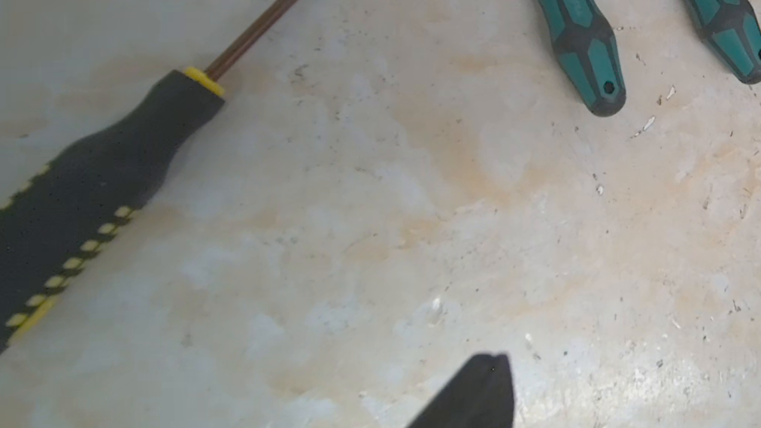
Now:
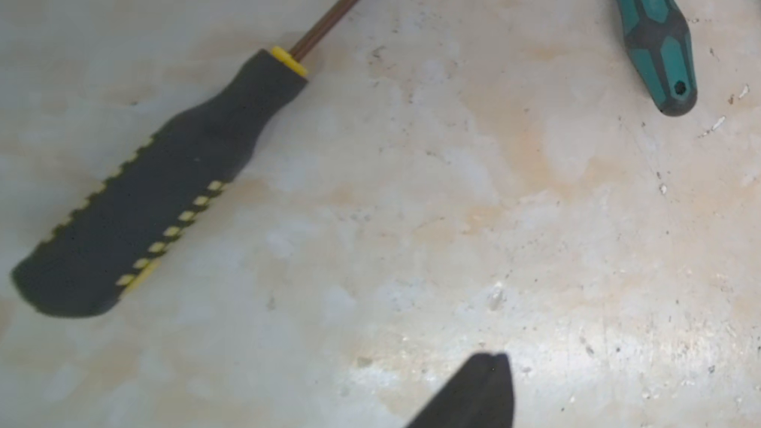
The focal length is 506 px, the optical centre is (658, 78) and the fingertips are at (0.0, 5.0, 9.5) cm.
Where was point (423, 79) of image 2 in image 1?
[350, 95]
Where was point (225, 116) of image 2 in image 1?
[134, 136]
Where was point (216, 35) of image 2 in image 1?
[119, 60]
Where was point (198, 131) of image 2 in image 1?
[104, 153]
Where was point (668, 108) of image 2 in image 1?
[598, 108]
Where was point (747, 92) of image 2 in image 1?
[673, 93]
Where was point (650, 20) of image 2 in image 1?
[576, 25]
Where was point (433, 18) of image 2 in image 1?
[358, 35]
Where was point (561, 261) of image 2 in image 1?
[502, 268]
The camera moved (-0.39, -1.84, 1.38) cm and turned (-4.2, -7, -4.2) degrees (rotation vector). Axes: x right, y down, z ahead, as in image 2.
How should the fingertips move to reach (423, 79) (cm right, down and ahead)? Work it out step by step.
Match in image 1: (350, 95)
Lens distortion: small
With the camera's turn undone = (350, 95) rotated by (4.2, 7, 4.2) degrees = (430, 39)
Disparity in y = 39 - 79 = -40 px
Pixels from centre = 39 - 78 = -39 px
Depth = (focal length × move down - pixels from centre × move ahead) / disparity = (506 × (-1.84) - (-39) × 1.38) / (-40) = (-931.04 - (-53.82)) / (-40) = -877.22 / (-40) = 21.9 cm
Right of the camera = (x - centre x) × depth / focal length = (423 - 658) × 21.9 / 506 = -10.2 cm
Down from the camera = (y - centre y) × depth / focal length = (79 - 78) × 21.9 / 506 = 0.0 cm
From the fingertips = (right, down, depth) - fingertips = (-10.2, 0.0, 21.9) - (0.0, 5.0, 9.5) = (-10.2, -5.0, 12.4) cm
Is that point where the fingertips would close? no
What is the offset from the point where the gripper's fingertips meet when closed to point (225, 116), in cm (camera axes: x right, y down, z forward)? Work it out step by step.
Match in image 1: (134, 136)
Lens distortion: small
With the camera's turn undone = (134, 136) rotated by (4.2, 7, 4.2) degrees = (248, 62)
Disparity in y = 62 - 116 = -54 px
Pixels from centre = 62 - 78 = -16 px
Depth = (focal length × move down - pixels from centre × move ahead) / disparity = (506 × (-1.84) - (-16) × 1.38) / (-54) = (-931.04 - (-22.08)) / (-54) = -908.96 / (-54) = 16.8 cm
Right of the camera ≈ -14.4 cm
Down from the camera ≈ 1.1 cm
From the fingertips = (right, down, depth) - fingertips = (-14.4, 1.1, 16.8) - (0.0, 5.0, 9.5) = (-14.4, -3.9, 7.3) cm
Is that point where the fingertips would close? no
